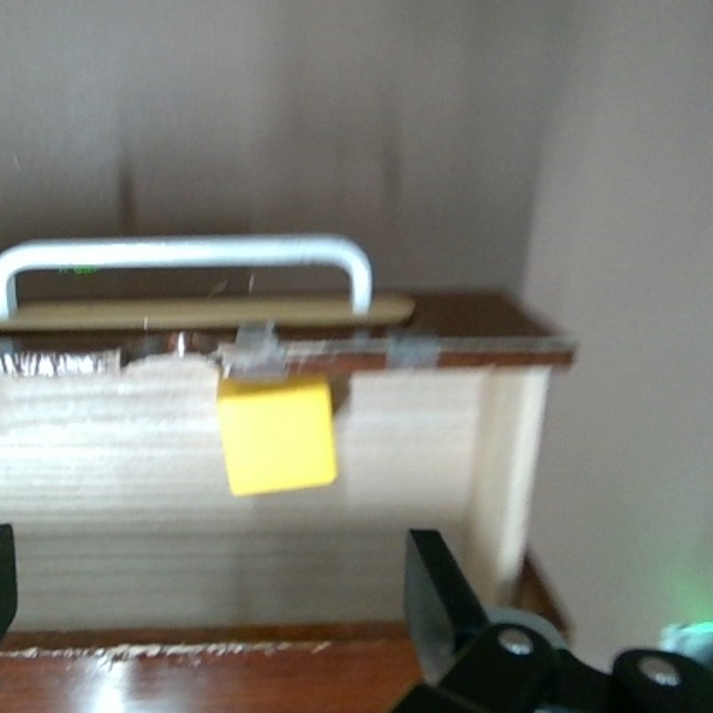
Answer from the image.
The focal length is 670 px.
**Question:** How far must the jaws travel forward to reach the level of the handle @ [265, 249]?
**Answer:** Roughly 130 millimetres.

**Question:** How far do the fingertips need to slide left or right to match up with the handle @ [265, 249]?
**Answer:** It comes to 14 millimetres right.

